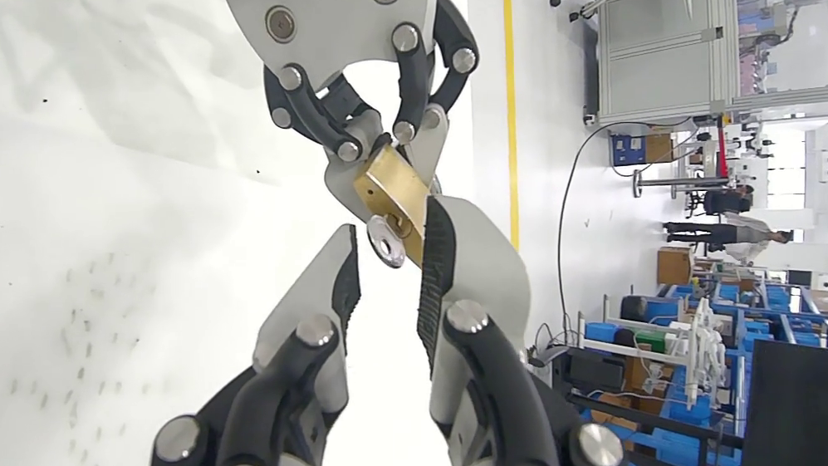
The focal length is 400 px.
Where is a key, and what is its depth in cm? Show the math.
Position in the image: (385, 239)
Edges: (368, 220), (402, 265)
Apparent span = √((402 − 368)² + (265 − 220)²) = 56 px
Physical span ≈ 2.1 cm
Distance = focal length × physical span ÷ apparent span = 400 × 2.1 ÷ 56 = 15.0 cm
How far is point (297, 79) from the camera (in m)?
0.14
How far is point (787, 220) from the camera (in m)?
4.48
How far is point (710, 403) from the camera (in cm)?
227.0
